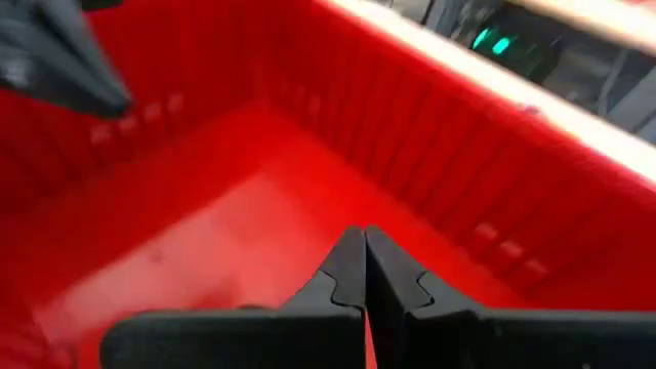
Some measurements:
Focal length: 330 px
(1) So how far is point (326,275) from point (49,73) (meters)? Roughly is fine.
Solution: 0.15
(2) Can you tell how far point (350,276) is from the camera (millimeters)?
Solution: 70
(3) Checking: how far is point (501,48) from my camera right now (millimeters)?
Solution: 1946
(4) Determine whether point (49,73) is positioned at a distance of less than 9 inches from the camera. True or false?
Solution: True
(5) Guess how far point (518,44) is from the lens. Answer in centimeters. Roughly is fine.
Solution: 192
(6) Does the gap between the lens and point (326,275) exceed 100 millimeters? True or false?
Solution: False
